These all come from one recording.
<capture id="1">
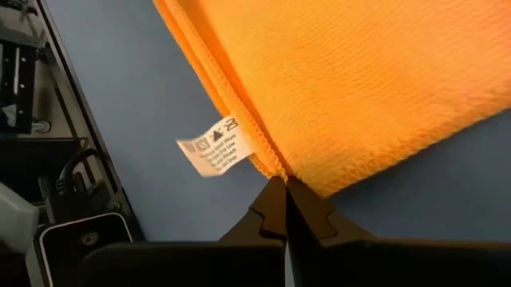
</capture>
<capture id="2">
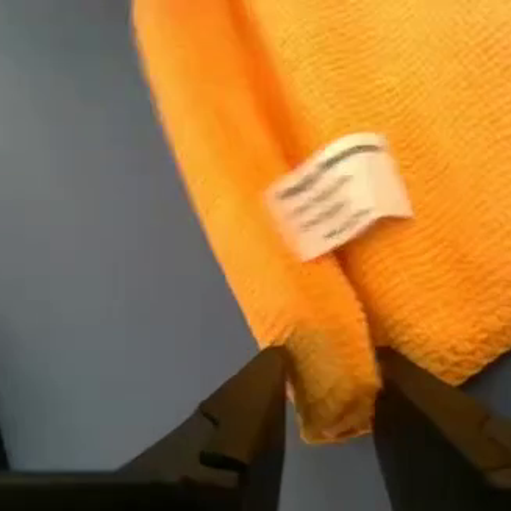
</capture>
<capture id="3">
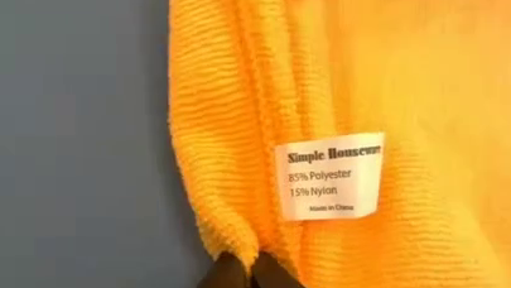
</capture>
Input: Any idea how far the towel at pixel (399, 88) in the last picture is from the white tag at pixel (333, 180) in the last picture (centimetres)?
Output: 3.8 cm
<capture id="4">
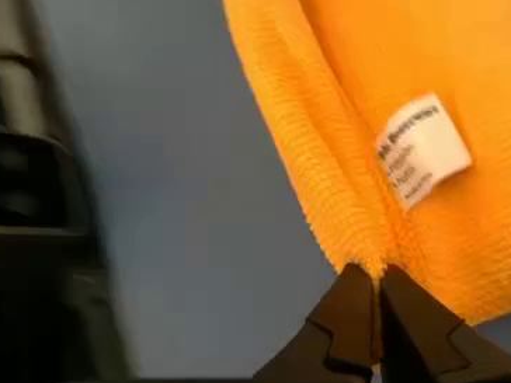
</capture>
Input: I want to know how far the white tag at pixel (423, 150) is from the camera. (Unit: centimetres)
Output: 12.0 cm
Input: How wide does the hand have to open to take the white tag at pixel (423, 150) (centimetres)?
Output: 2.2 cm
